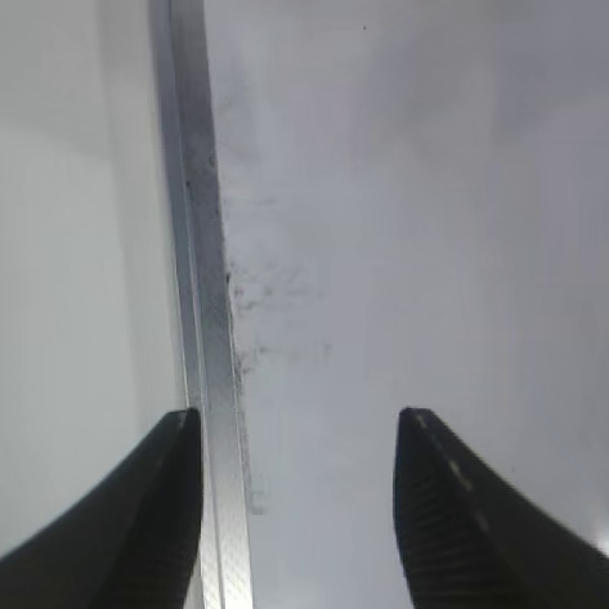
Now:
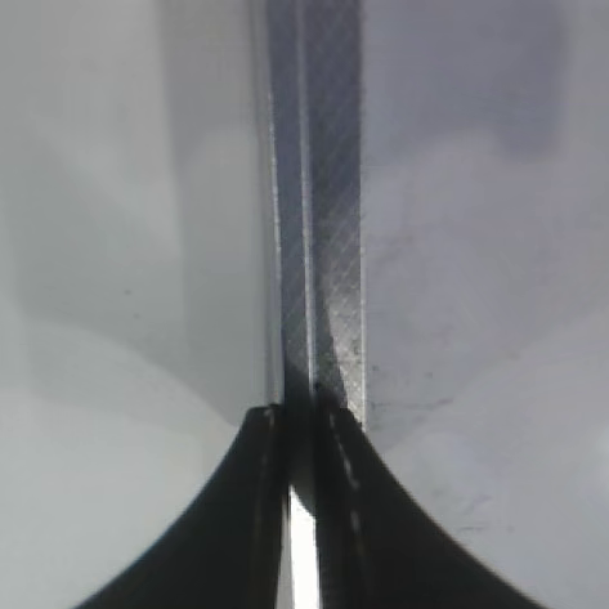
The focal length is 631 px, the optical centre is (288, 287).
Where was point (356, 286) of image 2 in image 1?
[208, 135]
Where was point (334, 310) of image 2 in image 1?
[195, 150]
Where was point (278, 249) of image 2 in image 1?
[161, 112]
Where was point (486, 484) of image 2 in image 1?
[298, 269]
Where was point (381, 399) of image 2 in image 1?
[228, 208]
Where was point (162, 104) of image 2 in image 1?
[93, 26]
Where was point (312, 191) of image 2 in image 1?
[179, 78]
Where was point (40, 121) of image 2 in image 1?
[25, 32]
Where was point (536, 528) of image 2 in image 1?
[334, 302]
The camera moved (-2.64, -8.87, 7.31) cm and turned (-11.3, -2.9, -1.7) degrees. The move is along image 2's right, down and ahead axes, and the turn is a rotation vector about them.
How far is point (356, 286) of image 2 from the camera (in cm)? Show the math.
Match in image 1: (208, 135)
Lens distortion: small
Corrected for the turn = (208, 135) rotated by (11.3, 2.9, 1.7) degrees = (243, -6)
Disparity in y = -6 - 286 = -292 px
Pixels from centre = -6 - 287 = -293 px
Depth = (focal length × move down - pixels from centre × move ahead) / disparity = (631 × (-8.87) - (-293) × 7.31) / (-292) = (-5596.97 - (-2141.83)) / (-292) = -3455.14 / (-292) = 11.8 cm
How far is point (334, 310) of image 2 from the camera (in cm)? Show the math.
Match in image 1: (195, 150)
Lens distortion: small
Corrected for the turn = (195, 150) rotated by (11.3, 2.9, 1.7) degrees = (229, 11)
Disparity in y = 11 - 310 = -299 px
Pixels from centre = 11 - 287 = -276 px
Depth = (focal length × move down - pixels from centre × move ahead) / disparity = (631 × (-8.87) - (-276) × 7.31) / (-299) = (-5596.97 - (-2017.56)) / (-299) = -3579.41 / (-299) = 12.0 cm
